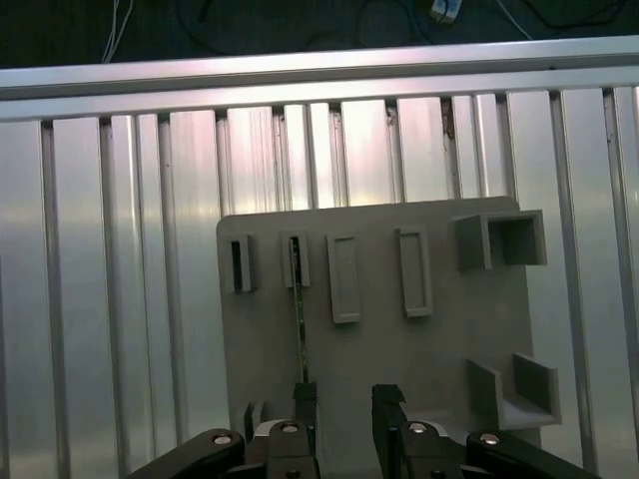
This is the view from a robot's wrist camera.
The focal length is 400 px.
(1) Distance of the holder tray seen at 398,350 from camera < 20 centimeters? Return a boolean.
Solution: False
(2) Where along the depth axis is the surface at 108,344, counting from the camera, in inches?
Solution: I'd say 10.4 inches.
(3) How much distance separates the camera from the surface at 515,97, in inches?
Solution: Close to 11.0 inches.
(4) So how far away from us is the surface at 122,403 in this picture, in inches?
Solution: The surface at 122,403 sits about 10.4 inches away.
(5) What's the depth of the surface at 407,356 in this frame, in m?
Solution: Close to 0.262 meters.
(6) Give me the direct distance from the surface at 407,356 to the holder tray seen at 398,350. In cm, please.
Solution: Just about 0.7 centimeters.
